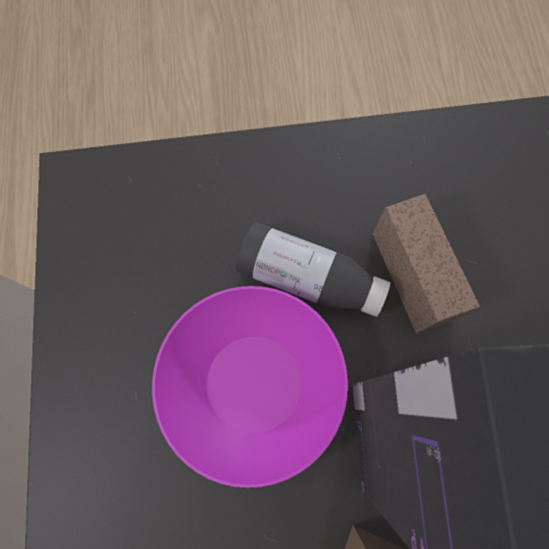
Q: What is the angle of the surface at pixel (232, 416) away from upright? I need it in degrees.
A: 90
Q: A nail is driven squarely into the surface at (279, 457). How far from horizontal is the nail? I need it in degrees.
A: 37
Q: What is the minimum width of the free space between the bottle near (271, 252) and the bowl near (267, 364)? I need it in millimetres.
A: 14
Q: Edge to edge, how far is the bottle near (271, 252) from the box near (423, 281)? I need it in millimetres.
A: 11
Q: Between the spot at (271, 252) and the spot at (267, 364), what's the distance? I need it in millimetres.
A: 93
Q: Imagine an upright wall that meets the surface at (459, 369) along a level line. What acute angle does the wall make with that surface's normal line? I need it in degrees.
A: 90
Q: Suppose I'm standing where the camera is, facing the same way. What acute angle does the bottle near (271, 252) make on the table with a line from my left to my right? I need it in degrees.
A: 22
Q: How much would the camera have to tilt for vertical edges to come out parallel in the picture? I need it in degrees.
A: 74
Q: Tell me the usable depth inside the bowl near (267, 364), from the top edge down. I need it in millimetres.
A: 42
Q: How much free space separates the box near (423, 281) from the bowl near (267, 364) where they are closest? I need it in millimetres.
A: 71
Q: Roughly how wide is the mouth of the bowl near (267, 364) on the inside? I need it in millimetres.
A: 139
